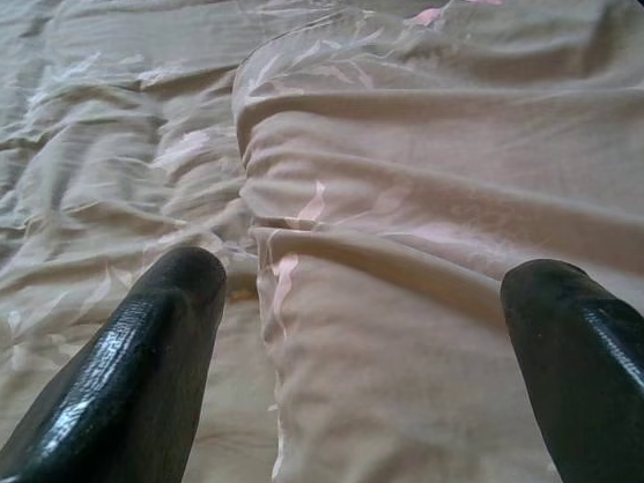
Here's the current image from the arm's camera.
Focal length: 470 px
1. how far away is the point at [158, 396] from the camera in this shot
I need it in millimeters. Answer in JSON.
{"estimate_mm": 66}
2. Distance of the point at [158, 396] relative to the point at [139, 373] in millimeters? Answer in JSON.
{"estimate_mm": 6}
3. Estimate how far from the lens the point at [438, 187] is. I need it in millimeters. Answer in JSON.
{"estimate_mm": 295}
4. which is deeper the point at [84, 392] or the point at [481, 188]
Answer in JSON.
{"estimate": "point at [481, 188]"}
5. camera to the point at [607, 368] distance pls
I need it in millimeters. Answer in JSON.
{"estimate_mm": 64}
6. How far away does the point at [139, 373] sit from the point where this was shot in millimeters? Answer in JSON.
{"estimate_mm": 62}
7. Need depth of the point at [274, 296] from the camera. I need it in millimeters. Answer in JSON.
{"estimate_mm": 281}
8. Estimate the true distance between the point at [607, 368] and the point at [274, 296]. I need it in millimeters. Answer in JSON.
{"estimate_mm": 228}
